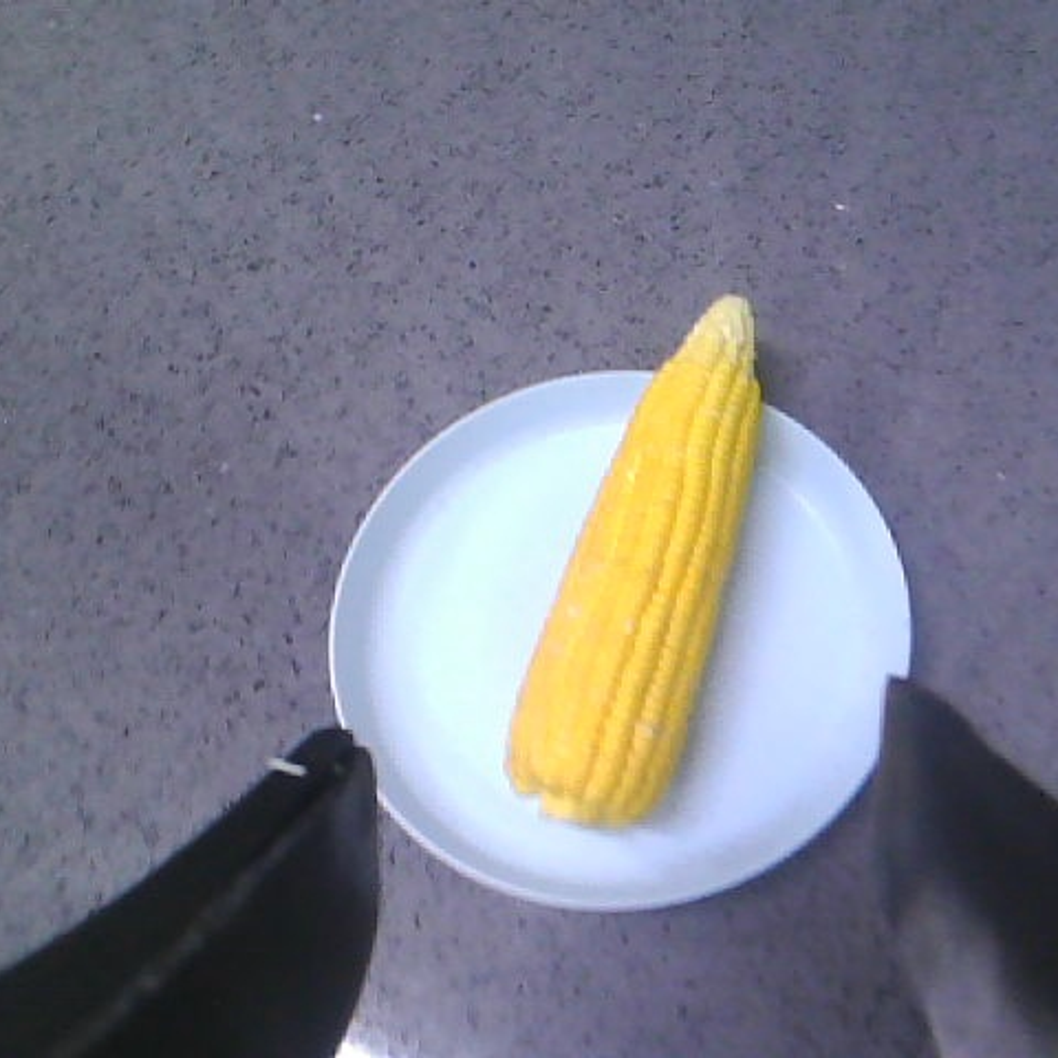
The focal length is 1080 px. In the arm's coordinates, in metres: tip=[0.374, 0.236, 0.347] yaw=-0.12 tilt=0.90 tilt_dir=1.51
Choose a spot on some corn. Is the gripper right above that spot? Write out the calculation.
Corn: at (609, 688)
Where the gripper would land: (701, 1026)
Error right in the image ~ -0.020 m
Error up in the image ~ 0.080 m
Image right, in the arm's axes = (cos(yaw), sin(yaw)) = (cos(-0.12), sin(-0.12)) = (0.993, -0.120)
Image up, in the arm's axes = (-sin(yaw), cos(yaw)) = (0.120, 0.993)
Move = error right * image right + error up * image up = -0.020 * (0.993, -0.120) + 0.080 * (0.120, 0.993) = (-0.010, 0.082) m
New position = tip + move = (0.374, 0.236) + (-0.010, 0.082) = (0.364, 0.318) m
Distance to move = sqrt((-0.010)**2 + 0.082**2) = 0.083 m
Lined up (within 0.02 m)? 0.083 >= 0.02, so no
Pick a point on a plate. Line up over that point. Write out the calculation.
Plate: at (448, 583)
Where the gripper would land: (701, 1026)
Error right in the image ~ -0.078 m
Error up in the image ~ 0.136 m
Image right, in the arm's axes = (cos(yaw), sin(yaw)) = (cos(-0.12), sin(-0.12)) = (0.993, -0.120)
Image up, in the arm's axes = (-sin(yaw), cos(yaw)) = (0.120, 0.993)
Move = error right * image right + error up * image up = -0.078 * (0.993, -0.120) + 0.136 * (0.120, 0.993) = (-0.061, 0.144) m
New position = tip + move = (0.374, 0.236) + (-0.061, 0.144) = (0.313, 0.380) m
Distance to move = sqrt((-0.061)**2 + 0.144**2) = 0.156 m
Lined up already (within 0.02 m)? 0.156 >= 0.02, so no
